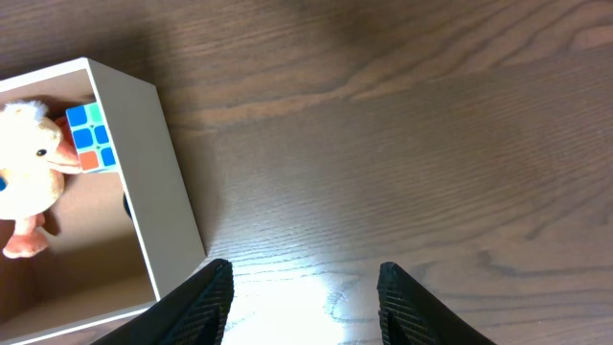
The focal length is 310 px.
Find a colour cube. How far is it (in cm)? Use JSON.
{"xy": [88, 128], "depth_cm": 25.9}
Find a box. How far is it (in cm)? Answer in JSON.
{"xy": [116, 262], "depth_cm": 32.3}
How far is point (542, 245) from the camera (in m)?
0.318
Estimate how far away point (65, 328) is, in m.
0.219
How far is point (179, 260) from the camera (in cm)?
26.4
